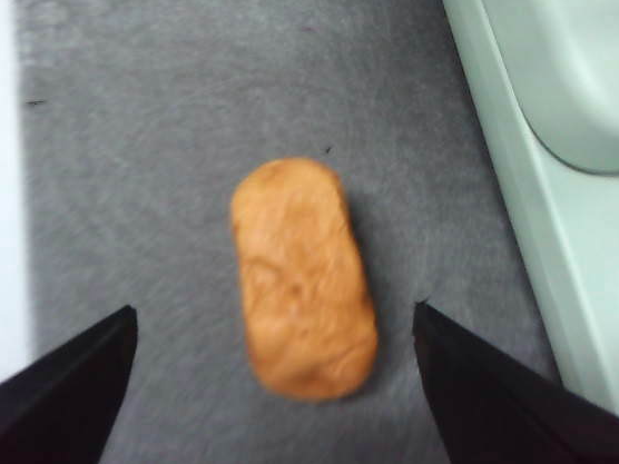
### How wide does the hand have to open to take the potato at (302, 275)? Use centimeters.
Roughly 4.7 centimeters

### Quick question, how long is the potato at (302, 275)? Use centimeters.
Roughly 9.3 centimeters

